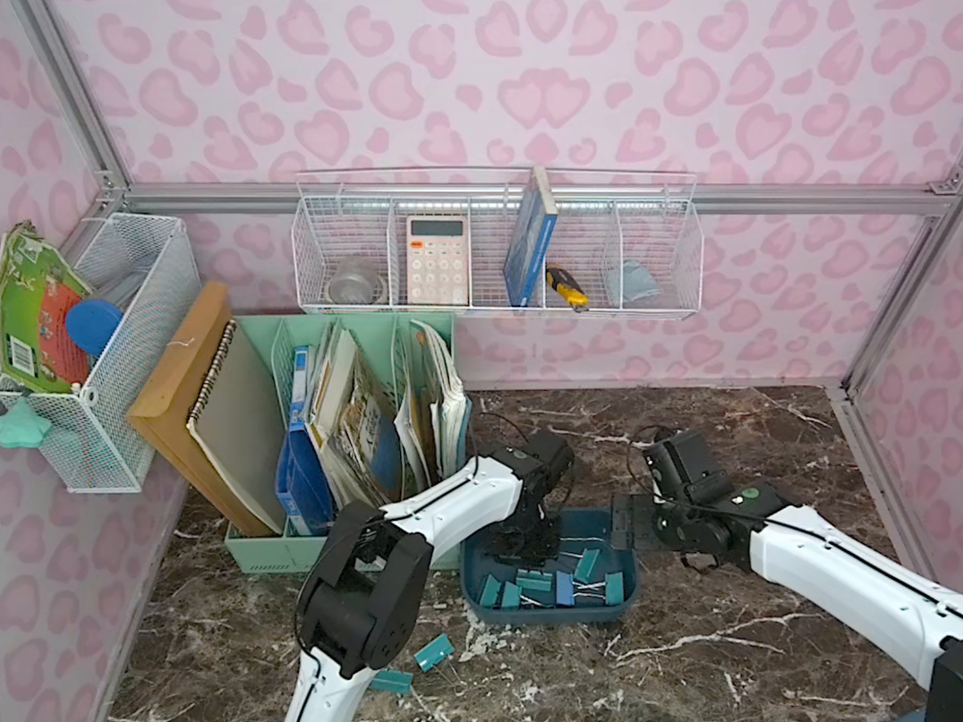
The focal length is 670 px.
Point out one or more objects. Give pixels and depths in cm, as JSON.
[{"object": "grey spiral notebook", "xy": [237, 417], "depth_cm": 83.9}, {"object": "green packaged card", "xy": [38, 287], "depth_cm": 73.8}, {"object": "yellow black small tool", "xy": [573, 294], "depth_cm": 94.3}, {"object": "mint star hook", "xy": [21, 425], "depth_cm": 64.3}, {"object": "white mesh side basket", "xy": [101, 428], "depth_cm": 73.2}, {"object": "blue book in basket", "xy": [536, 219], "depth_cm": 86.9}]
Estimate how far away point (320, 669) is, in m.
0.602
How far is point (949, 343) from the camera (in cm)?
102.7
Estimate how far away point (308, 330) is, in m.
0.957
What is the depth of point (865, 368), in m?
1.218
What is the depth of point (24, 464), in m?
0.795
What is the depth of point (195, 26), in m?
0.820
